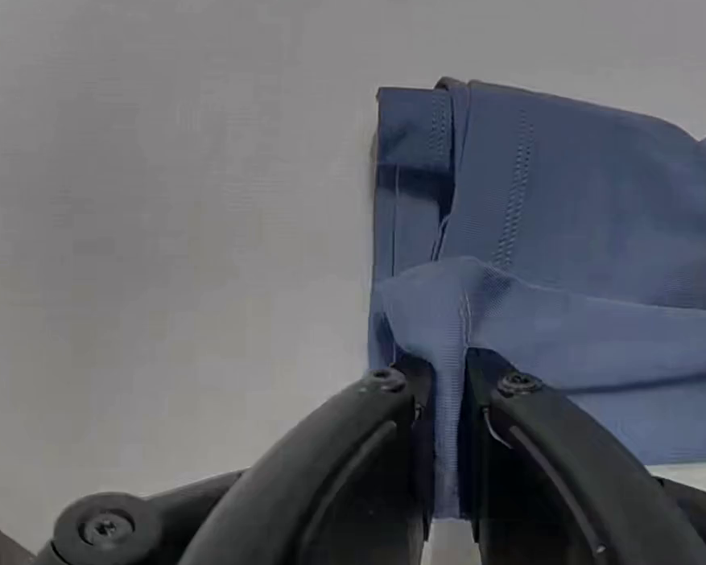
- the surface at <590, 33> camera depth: 0.167 m
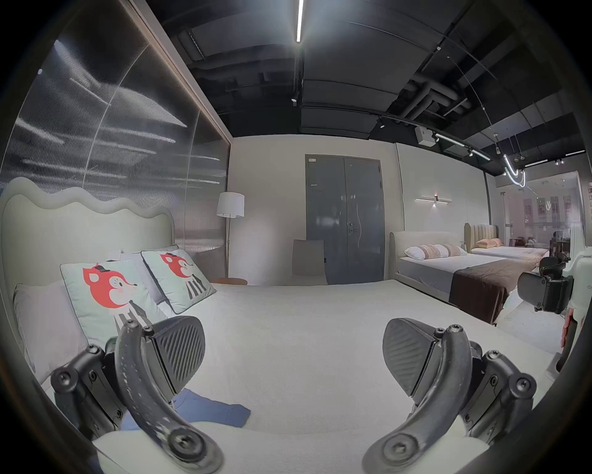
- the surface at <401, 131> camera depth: 2.960 m
